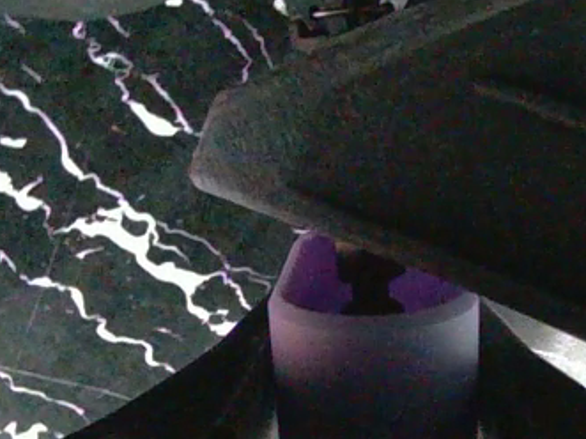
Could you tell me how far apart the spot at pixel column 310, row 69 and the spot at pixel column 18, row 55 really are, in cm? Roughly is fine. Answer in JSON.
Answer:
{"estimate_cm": 33}
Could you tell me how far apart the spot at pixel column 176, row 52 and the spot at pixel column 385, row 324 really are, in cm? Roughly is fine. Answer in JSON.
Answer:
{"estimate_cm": 32}
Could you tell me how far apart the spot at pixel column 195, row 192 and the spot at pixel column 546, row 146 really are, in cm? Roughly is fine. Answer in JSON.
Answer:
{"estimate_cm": 30}
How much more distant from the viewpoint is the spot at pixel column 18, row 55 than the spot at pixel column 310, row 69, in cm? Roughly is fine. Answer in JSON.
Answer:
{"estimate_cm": 29}
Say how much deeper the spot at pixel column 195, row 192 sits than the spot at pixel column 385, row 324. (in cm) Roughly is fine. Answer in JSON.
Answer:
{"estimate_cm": 28}
